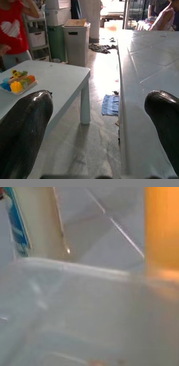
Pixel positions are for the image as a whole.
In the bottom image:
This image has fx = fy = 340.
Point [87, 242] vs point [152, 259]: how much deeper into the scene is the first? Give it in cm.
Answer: 9.8 centimetres farther.
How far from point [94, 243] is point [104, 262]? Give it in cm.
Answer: About 3.9 centimetres, straight-line.
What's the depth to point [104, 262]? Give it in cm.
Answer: It's about 28.1 centimetres away.
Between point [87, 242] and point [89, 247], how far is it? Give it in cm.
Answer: It's about 1.1 centimetres.
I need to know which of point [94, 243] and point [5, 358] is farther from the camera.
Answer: The farther one is point [94, 243].
